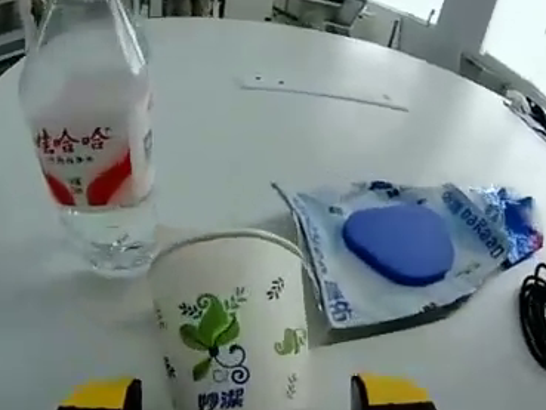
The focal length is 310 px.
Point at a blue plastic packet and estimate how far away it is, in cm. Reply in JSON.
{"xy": [357, 301], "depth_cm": 18.1}
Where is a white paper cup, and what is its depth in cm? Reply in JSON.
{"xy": [230, 341], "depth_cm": 10.5}
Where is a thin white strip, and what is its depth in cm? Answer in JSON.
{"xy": [324, 91], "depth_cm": 42.2}
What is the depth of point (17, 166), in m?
0.235
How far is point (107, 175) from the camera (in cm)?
11.7
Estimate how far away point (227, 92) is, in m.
0.369
